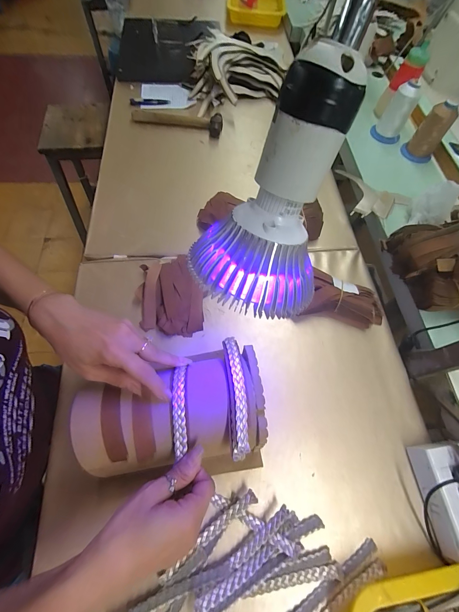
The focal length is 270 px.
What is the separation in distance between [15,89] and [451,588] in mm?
2225

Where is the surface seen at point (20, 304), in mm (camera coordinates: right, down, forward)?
(-245, -2, 314)

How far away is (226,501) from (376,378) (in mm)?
280

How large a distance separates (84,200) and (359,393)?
148.2 cm

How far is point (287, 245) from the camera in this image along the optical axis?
155 millimetres

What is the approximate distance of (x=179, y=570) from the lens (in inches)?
12.12

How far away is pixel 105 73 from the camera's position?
160.5 centimetres

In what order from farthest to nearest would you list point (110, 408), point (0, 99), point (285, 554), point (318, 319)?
point (0, 99)
point (318, 319)
point (285, 554)
point (110, 408)

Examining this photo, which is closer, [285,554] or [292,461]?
[285,554]

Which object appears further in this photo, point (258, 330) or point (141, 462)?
point (258, 330)

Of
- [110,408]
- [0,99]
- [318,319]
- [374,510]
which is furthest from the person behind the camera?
[0,99]

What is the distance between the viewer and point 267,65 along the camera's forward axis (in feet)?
2.270

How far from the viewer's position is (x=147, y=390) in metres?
0.284

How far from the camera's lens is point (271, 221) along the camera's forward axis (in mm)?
154

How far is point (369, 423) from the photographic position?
0.395 m

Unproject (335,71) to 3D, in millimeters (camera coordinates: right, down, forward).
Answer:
(43, -96, 110)

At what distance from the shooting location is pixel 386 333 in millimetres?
456

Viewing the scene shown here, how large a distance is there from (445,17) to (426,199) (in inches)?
20.23

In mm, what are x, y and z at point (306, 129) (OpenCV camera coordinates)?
(35, -80, 122)

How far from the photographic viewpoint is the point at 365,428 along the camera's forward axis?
1.287 feet

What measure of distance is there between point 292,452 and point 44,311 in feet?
1.170

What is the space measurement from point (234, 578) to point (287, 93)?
43.7cm

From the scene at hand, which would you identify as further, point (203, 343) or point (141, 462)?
point (203, 343)
